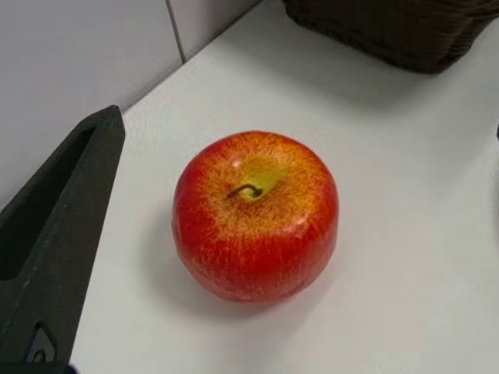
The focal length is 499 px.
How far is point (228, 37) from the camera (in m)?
0.400
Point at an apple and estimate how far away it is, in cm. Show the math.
Pixel: (255, 216)
Opposite edges: (247, 303), (263, 132)
Size in pixels = sqrt((263 - 247)^2 + (303 - 132)^2) = 172 px
True size ≈ 8.1 cm
Depth = focal length * true size / size in pixels = 499 * 8.1 / 172 = 23.5 cm
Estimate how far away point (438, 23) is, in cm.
29.6
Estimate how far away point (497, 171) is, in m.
0.303
